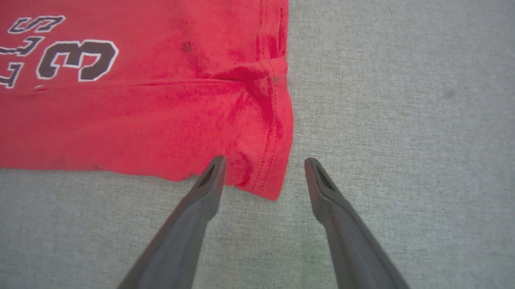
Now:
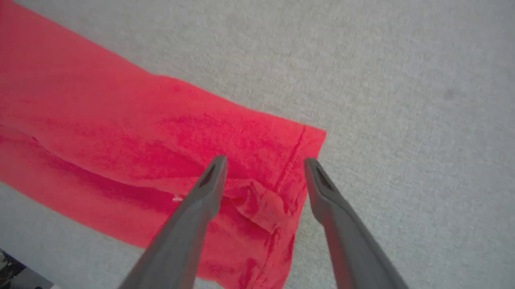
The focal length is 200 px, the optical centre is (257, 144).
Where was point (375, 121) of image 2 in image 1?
[368, 87]
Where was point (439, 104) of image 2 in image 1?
[425, 50]
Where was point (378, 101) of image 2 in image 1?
[362, 66]
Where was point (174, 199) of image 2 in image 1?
hidden
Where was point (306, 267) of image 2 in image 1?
hidden
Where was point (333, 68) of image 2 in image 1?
[304, 50]
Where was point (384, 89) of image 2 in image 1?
[363, 53]
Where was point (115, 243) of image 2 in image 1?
out of view
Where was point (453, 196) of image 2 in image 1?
[480, 137]
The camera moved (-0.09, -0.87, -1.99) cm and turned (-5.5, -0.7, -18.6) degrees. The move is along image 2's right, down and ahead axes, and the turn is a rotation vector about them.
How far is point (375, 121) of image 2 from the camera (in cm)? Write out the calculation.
Match in image 1: (368, 87)
Lens distortion: small
Without the rotation = (368, 87) rotated by (5.5, 0.7, 18.6) degrees = (390, 106)
Shift in x = 390 − 375 = 15 px
Pixels from centre = 390 − 257 = 133 px
Depth = (focal length × move right − pixels from centre × move ahead) ÷ shift = (200 × (-0.09) − 133 × (-1.99)) ÷ 15 = (-18 − (-264.67)) ÷ 15 = 246.67 ÷ 15 = 16.4 cm
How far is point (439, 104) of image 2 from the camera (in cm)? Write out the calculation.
Match in image 1: (425, 50)
Lens distortion: too large to triangulate
Depth ≈ 16.8 cm
